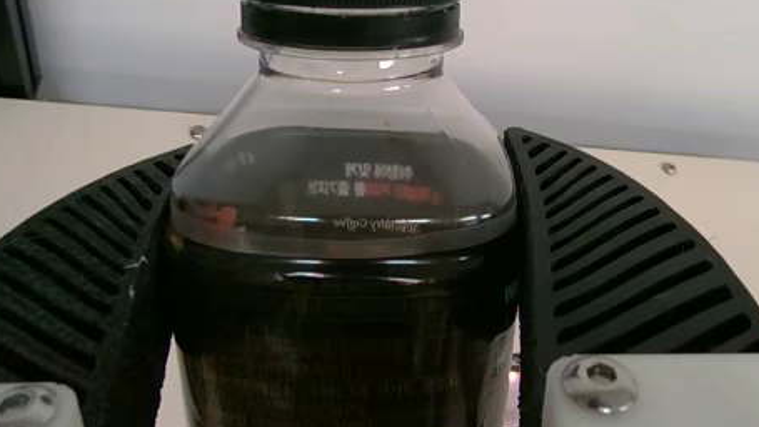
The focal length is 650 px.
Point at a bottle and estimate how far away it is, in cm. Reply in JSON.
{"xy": [342, 279], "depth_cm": 8.7}
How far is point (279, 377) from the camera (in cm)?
9.2
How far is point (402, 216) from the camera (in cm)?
9.1
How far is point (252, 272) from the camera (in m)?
0.09
